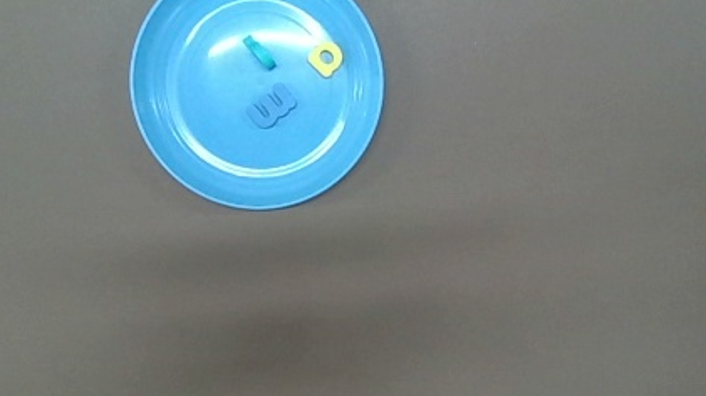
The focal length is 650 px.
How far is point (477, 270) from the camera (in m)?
0.559
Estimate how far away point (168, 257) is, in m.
0.546
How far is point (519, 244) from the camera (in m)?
0.558
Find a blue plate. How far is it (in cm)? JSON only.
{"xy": [257, 66], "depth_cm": 52.1}
